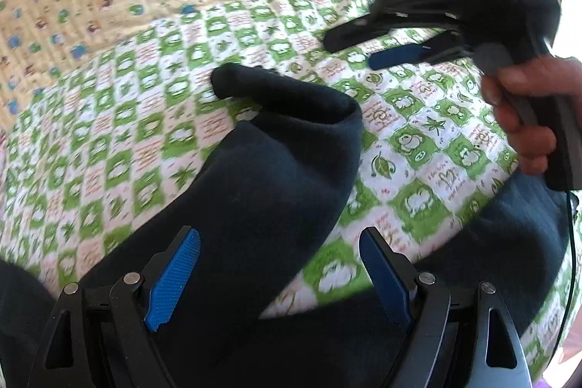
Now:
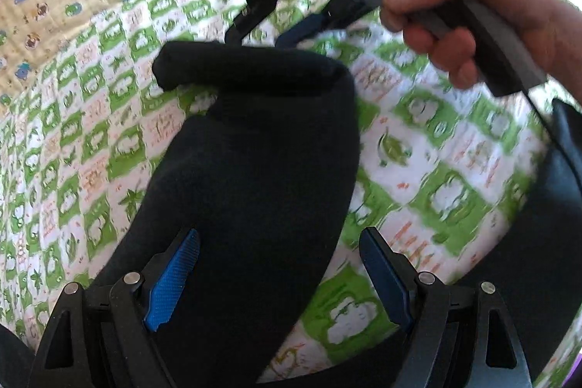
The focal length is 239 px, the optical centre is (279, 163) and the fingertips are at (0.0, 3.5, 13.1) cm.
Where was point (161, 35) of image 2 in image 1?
[214, 52]
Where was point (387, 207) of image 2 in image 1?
[372, 203]
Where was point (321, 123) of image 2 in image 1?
[334, 141]
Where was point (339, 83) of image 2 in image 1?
[351, 116]
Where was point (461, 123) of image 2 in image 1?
[437, 154]
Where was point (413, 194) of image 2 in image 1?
[392, 197]
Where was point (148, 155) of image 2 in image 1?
[199, 145]
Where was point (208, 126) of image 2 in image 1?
[255, 131]
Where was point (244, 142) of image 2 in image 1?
[275, 149]
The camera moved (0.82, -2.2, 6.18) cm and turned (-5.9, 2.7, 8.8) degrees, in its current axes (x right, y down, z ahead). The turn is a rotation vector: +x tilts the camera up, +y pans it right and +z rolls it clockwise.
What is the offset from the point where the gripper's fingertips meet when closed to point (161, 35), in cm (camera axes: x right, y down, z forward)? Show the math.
Same point in image 1: (214, 52)
Lens distortion: too large to triangulate
Estimated depth ~ 24.2 cm
Right of the camera ~ -14.9 cm
Down from the camera ~ -16.1 cm
From the fingertips = (right, down, depth) - fingertips = (-14.9, -16.1, 24.2) - (0.0, 3.5, 13.1) = (-14.9, -19.6, 11.1) cm
Between the fingers? no
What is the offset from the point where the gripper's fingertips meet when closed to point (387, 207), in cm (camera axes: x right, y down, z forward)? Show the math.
Same point in image 1: (372, 203)
Lens distortion: small
With the camera's turn undone = (372, 203) rotated by (5.9, -2.7, -8.8) degrees = (362, 164)
Parallax in y = 164 - 207 = -43 px
Pixels from centre = 164 - 163 = 1 px
Depth = (focal length * move down - pixels from centre * move ahead) / parallax = (239 * (-2.2) - 1 * 6.18) / (-43) = (-525.8 - 6.18) / (-43) = -531.98 / (-43) = 12.4 cm
Right of the camera ~ 6.1 cm
Down from the camera ~ 2.5 cm
From the fingertips = (right, down, depth) - fingertips = (6.1, 2.5, 12.4) - (0.0, 3.5, 13.1) = (6.1, -1.0, -0.7) cm
Between the fingers? no
